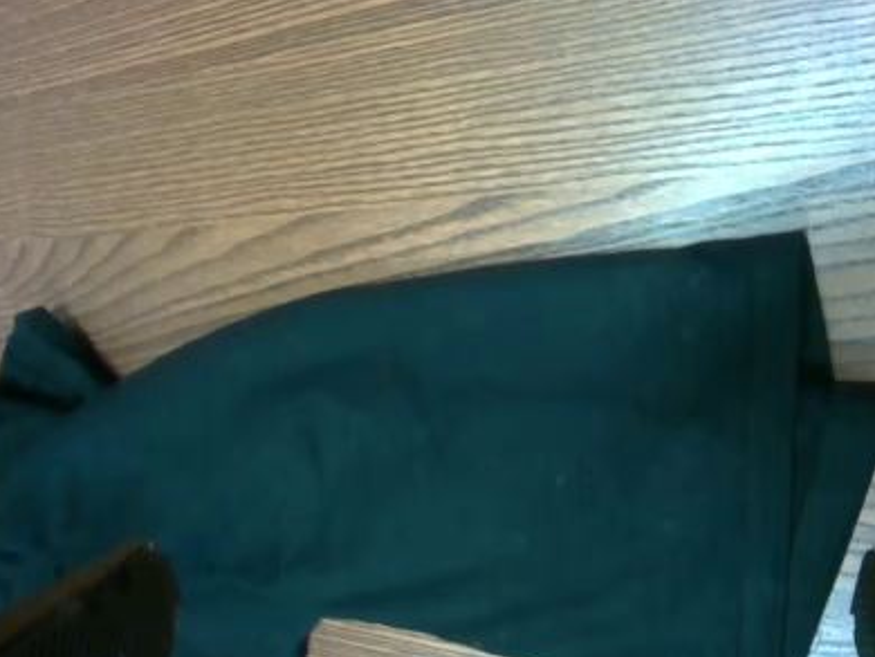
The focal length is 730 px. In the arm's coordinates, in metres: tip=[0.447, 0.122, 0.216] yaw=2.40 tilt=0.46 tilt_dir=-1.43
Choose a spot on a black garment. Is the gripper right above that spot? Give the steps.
Black garment: pixel (528, 460)
Spot straight below the gripper: (710, 330)
Gap right in the image ≈ -0.080 m
Gap up in the image ≈ -0.067 m
Image right, in the arm's axes = (cos(yaw), sin(yaw)) = (cos(2.40), sin(2.40)) = (-0.737, 0.675)
Image up, in the arm's axes = (-sin(yaw), cos(yaw)) = (-0.675, -0.737)
Move = gap right × image right + gap up × image up = -0.080 × (-0.737, 0.675) + (-0.067) × (-0.675, -0.737) = (0.104, -0.005) m
New position = tip + move = (0.447, 0.122) + (0.104, -0.005) = (0.551, 0.117) m
Length of the move = √(0.104² + (-0.005)²) = 0.104 m
Lined up (within 0.02 m)? 0.104 ≥ 0.02, so no
